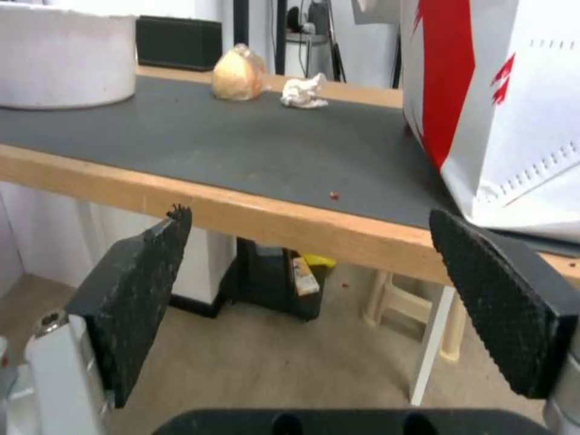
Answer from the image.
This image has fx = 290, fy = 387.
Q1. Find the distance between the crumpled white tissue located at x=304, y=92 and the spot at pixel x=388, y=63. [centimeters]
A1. The distance is about 259.7 cm.

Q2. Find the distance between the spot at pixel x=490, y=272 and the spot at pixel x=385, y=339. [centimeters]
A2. The distance is about 122.9 cm.

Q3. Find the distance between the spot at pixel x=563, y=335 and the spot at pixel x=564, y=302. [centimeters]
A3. The distance is about 0.6 cm.

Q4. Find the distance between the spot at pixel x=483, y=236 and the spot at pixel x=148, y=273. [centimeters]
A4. The distance is about 11.1 cm.

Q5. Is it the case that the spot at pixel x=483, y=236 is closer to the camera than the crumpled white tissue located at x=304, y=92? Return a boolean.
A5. true

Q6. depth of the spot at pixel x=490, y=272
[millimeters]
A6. Roughly 91 mm from the viewpoint.

